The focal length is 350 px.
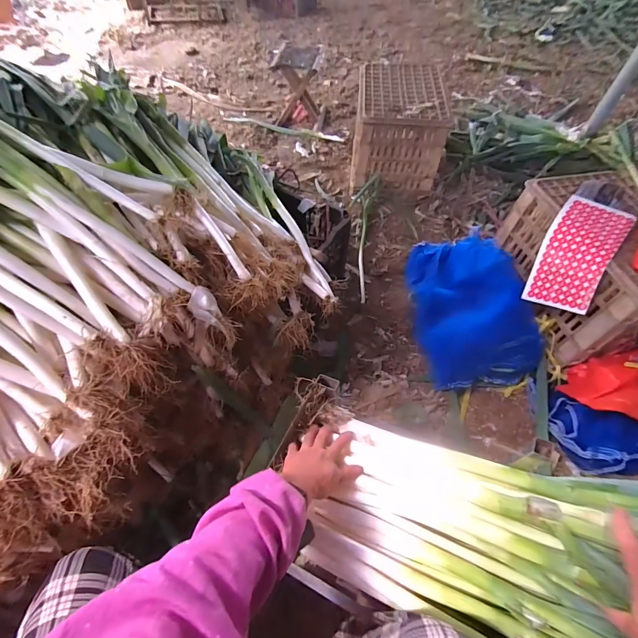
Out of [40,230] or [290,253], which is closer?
[40,230]

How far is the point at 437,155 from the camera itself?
139.8 centimetres

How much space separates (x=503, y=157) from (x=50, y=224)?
1698 millimetres

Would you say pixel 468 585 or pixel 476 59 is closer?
pixel 468 585

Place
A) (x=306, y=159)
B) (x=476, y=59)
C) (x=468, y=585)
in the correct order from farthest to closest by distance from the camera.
(x=476, y=59), (x=306, y=159), (x=468, y=585)

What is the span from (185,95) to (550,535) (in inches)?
92.69

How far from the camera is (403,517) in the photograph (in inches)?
21.53

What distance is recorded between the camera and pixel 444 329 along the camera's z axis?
41.42 inches

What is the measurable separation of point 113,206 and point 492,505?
796mm

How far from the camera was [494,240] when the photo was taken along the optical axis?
1229 mm

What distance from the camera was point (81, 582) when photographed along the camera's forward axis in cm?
34.1

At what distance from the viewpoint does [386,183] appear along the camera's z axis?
57.61 inches

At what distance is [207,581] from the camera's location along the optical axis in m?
0.284

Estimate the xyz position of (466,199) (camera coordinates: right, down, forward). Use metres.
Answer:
(0.599, -0.473, 1.482)

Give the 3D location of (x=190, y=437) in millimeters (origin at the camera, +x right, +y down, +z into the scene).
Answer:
(-276, 259, 721)

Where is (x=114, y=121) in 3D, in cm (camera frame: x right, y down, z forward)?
(-43.8, -41.6, 78.1)

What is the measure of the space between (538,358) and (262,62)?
7.387 ft

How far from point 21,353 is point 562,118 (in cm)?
251.0

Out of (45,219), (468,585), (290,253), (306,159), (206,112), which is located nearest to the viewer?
(468,585)

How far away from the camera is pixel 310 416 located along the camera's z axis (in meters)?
0.630

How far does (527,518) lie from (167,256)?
69.9 centimetres

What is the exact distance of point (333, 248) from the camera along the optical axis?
3.443ft
